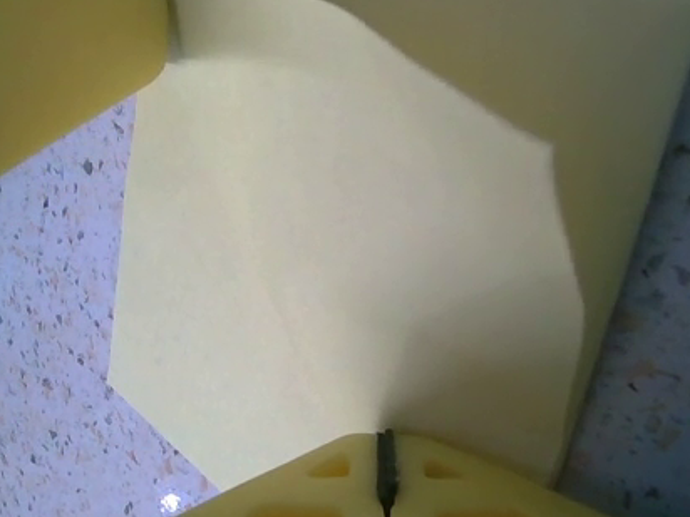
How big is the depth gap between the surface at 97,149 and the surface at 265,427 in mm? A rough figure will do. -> About 25 mm.
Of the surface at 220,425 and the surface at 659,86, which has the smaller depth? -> The surface at 659,86.
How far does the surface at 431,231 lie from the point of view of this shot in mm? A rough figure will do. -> About 84 mm.
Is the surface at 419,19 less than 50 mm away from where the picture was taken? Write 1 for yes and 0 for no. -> 0
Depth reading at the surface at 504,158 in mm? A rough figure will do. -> About 75 mm.
